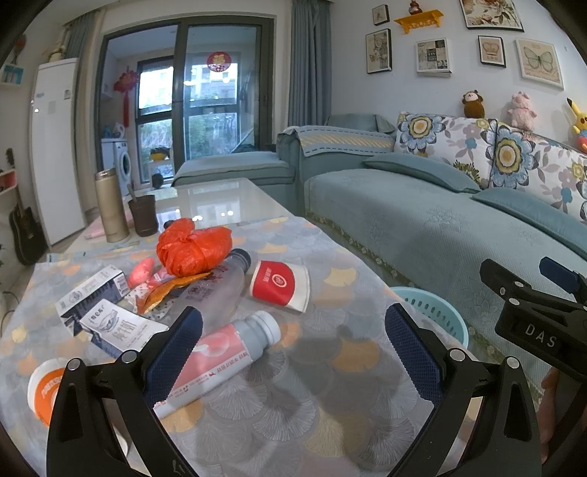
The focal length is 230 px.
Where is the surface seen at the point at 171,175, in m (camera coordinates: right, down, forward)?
(-1.807, -0.945, 2.970)

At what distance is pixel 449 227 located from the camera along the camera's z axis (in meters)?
0.502

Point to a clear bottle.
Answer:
(216,291)

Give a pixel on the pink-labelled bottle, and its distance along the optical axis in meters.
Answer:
[223,355], 0.171 meters

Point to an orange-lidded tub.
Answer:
[43, 388]

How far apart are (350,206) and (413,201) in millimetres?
264

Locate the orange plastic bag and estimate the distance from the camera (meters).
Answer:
(192, 249), 0.246 meters

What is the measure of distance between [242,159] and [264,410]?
1.486 metres

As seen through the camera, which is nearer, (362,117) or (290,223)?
(290,223)

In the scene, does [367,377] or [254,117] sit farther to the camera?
[254,117]

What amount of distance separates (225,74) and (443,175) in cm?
238.3

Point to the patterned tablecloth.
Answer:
(331,302)

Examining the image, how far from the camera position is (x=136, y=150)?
9.017 ft

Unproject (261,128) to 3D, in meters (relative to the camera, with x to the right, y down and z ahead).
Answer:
(-0.347, -1.186, 2.262)

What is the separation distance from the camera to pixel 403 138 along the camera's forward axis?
1.157m

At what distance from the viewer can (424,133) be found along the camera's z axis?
3.327ft

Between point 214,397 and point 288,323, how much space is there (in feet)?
0.404

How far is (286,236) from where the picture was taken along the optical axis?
18.49 inches

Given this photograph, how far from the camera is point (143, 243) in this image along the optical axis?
0.437 meters

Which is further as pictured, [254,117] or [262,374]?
[254,117]

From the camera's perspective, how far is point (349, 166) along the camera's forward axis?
1.199 metres

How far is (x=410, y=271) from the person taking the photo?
0.626 m
